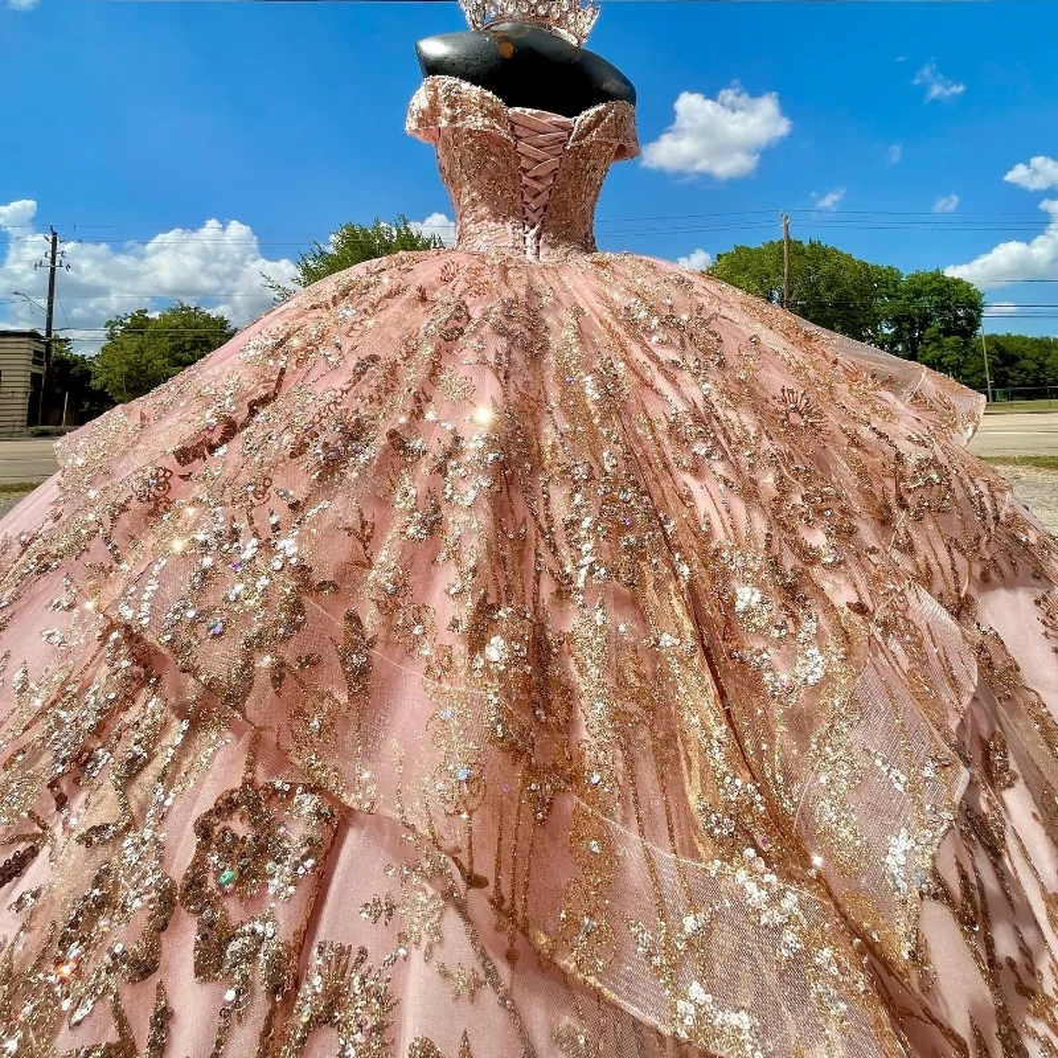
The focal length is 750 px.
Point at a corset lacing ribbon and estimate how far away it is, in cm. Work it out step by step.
Position in the image: (537, 167)
Edge pixels: (530, 259), (541, 113)
Size in pixels = sqrt((541 - 530)^2 + (259 - 113)^2) = 146 px
Physical size ≈ 25.8 cm
Distance from the camera = focal length * physical size / size in pixels = 750 * 25.8 / 146 = 132.5 cm
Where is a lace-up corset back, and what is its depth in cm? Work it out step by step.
Position in the image: (519, 167)
Edge pixels: (407, 122), (598, 196)
Size in pixels = sqrt((598 - 407)^2 + (196 - 122)^2) = 205 px
Physical size ≈ 36.0 cm
Distance from the camera = focal length * physical size / size in pixels = 750 * 36.0 / 205 = 131.7 cm
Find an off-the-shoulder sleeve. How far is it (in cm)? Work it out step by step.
Position in the image: (454, 109)
Edge pixels: (409, 107), (505, 111)
Size in pixels = sqrt((505 - 409)^2 + (111 - 107)^2) = 96 px
Physical size ≈ 16.5 cm
Distance from the camera = focal length * physical size / size in pixels = 750 * 16.5 / 96 = 128.9 cm
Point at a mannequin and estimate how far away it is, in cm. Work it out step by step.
Position in the image: (527, 66)
Edge pixels: (415, 45), (635, 90)
Size in pixels = sqrt((635 - 415)^2 + (90 - 45)^2) = 225 px
Physical size ≈ 39.5 cm
Distance from the camera = focal length * physical size / size in pixels = 750 * 39.5 / 225 = 131.7 cm
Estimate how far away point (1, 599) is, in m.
0.910
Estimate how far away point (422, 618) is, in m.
0.792
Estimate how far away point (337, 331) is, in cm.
105.6
